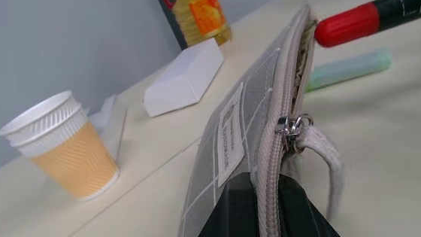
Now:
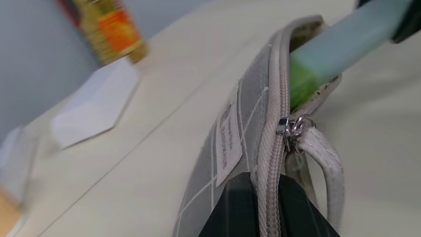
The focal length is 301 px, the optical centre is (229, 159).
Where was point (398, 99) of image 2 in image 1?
out of view
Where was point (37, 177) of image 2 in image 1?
[128, 139]
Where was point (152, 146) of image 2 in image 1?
hidden
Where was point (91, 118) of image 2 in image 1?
[179, 92]
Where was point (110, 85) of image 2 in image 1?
[199, 63]
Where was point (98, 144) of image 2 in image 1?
[184, 116]
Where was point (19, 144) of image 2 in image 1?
[114, 109]
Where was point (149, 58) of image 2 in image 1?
[232, 42]
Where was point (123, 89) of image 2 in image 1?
[209, 68]
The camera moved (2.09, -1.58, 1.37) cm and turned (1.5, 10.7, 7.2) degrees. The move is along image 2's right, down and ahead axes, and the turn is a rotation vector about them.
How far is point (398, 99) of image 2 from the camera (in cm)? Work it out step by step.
In image 1: out of view, so can't triangulate
Estimated depth: about 20.6 cm
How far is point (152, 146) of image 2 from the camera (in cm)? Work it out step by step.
In image 1: hidden, so can't triangulate
Estimated depth: about 30.6 cm
